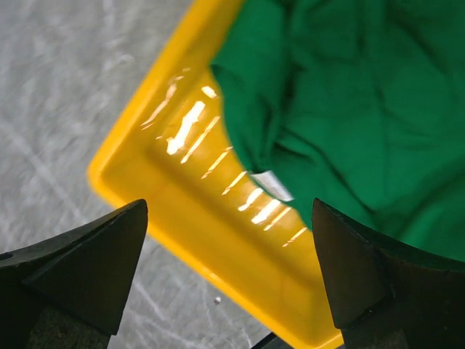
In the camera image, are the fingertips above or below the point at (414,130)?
below

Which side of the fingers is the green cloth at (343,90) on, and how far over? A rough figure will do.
8 cm right

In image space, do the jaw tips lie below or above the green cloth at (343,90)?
below

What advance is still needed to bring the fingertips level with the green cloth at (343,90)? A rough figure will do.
9 cm

